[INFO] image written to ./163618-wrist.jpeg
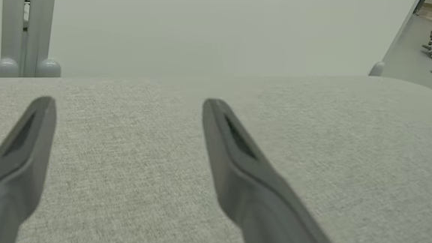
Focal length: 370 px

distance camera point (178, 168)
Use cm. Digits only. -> 22.1
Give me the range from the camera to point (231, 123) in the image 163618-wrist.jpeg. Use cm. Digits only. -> 9.8
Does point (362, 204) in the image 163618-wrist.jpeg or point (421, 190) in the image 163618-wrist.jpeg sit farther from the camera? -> point (421, 190) in the image 163618-wrist.jpeg
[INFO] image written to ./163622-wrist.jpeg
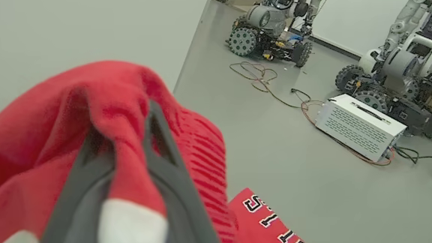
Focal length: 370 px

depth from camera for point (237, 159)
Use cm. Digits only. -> 161.8
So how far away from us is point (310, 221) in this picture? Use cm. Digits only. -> 145.2
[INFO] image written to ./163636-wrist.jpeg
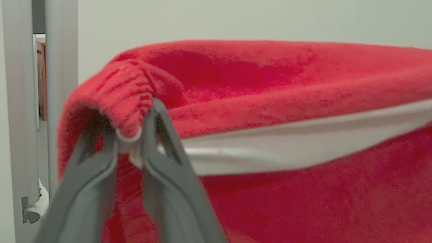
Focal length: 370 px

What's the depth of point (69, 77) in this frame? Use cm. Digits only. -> 41.0
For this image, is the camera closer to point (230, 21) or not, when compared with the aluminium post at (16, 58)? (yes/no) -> No
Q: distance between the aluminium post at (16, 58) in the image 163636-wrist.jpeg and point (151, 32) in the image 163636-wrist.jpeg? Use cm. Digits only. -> 17.4
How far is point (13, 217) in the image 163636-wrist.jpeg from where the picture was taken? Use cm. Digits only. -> 42.0
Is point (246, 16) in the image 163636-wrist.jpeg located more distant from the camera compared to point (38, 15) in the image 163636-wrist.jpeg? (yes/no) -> Yes
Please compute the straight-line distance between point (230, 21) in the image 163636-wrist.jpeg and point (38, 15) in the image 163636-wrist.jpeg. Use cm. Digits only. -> 27.4
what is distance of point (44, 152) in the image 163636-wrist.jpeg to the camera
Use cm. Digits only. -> 42.0
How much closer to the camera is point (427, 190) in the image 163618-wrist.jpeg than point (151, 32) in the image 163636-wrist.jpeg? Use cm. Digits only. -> 16.3
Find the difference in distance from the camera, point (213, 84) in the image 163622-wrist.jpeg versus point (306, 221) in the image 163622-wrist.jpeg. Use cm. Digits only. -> 77.4
